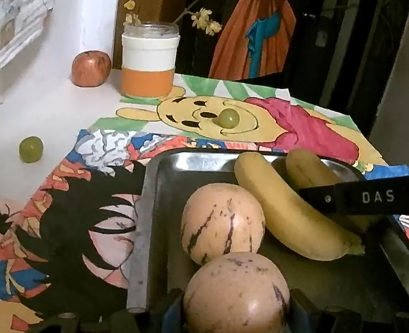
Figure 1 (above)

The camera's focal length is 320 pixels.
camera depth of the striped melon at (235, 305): 12 centimeters
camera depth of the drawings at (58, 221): 21 centimeters
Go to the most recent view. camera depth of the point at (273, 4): 100 centimeters
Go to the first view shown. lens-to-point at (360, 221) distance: 22 centimeters
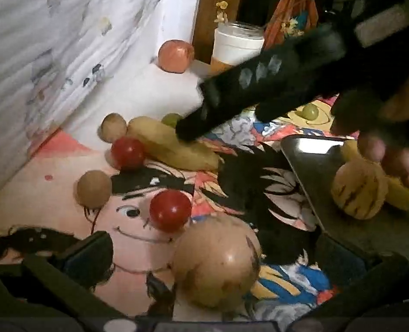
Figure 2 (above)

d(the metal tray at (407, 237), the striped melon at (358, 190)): 7 centimeters
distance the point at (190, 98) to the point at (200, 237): 33 centimeters
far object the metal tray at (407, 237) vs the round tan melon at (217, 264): the metal tray
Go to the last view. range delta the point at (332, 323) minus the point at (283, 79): -10 centimeters
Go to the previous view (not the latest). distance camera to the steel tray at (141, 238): 19 centimeters
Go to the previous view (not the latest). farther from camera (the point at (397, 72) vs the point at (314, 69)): the point at (314, 69)
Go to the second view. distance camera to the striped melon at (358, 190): 25 centimeters
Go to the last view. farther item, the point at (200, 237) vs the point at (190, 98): the point at (190, 98)
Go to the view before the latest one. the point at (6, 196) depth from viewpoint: 23 centimeters
